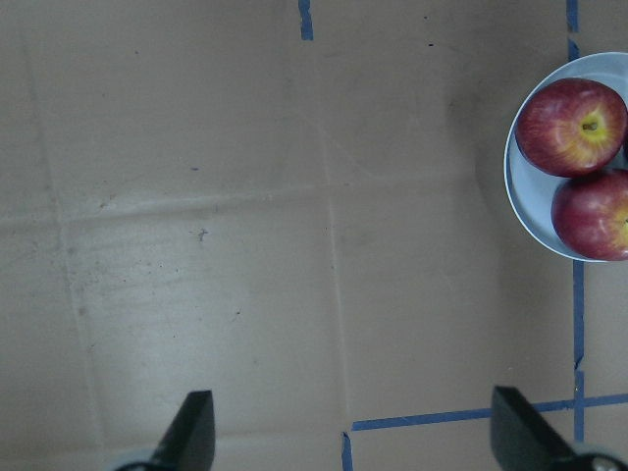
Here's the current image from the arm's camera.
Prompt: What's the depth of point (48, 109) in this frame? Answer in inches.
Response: I'd say 16.1 in.

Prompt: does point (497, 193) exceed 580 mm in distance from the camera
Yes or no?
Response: no

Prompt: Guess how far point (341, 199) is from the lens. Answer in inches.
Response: Looks like 16.8 in.

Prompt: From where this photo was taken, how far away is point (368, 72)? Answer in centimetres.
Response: Approximately 40.8 cm.

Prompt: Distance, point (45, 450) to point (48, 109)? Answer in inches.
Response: Somewhere around 13.3 in.

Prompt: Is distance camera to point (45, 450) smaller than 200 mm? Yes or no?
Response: no

